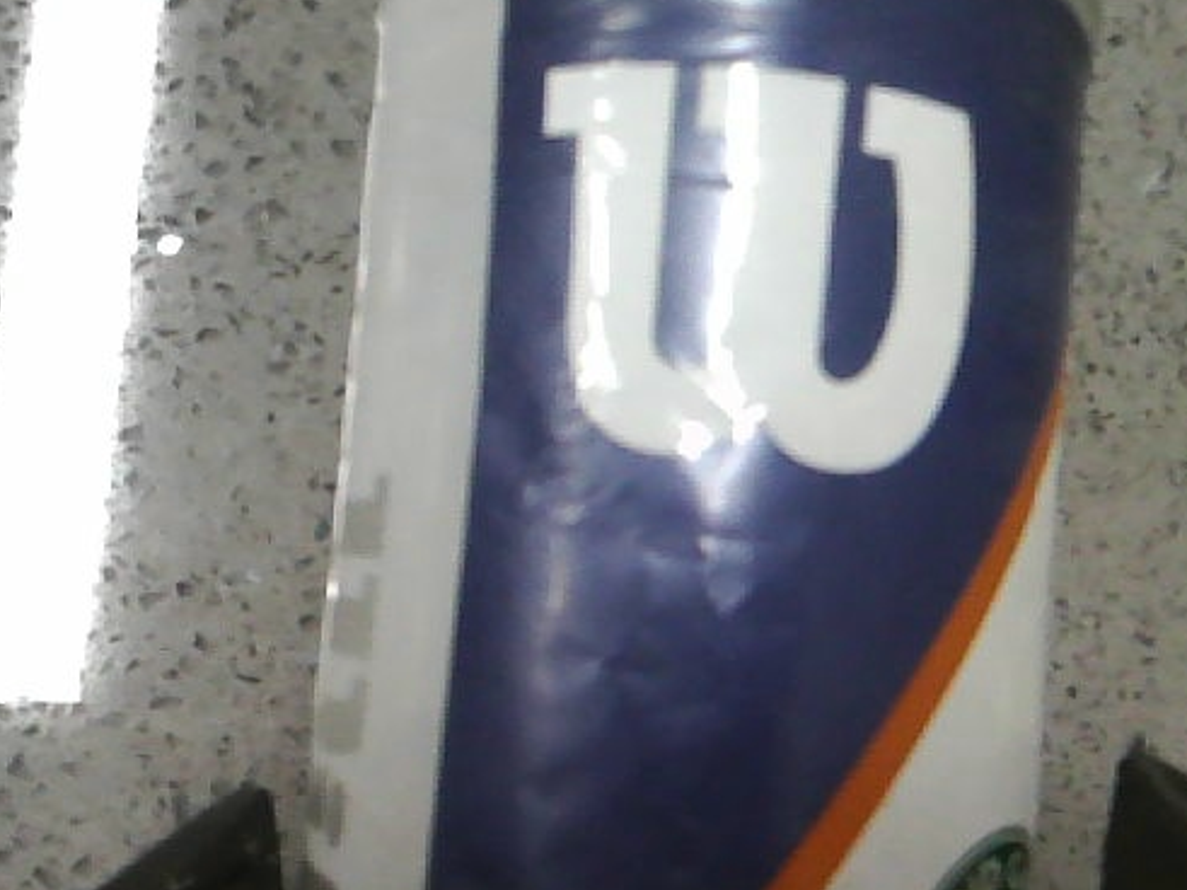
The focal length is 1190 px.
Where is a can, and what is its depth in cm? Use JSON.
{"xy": [673, 794], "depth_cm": 7.9}
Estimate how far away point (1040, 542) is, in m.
0.088
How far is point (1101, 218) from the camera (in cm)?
18.3
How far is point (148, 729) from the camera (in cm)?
14.7
